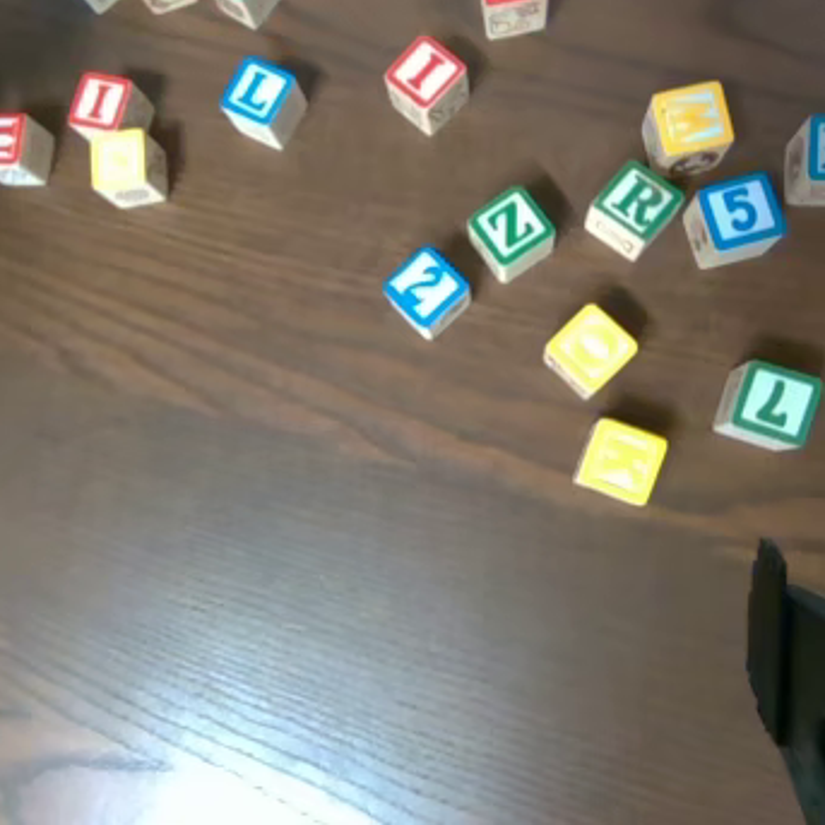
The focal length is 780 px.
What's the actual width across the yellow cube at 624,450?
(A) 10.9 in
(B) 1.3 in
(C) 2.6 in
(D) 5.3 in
(B) 1.3 in
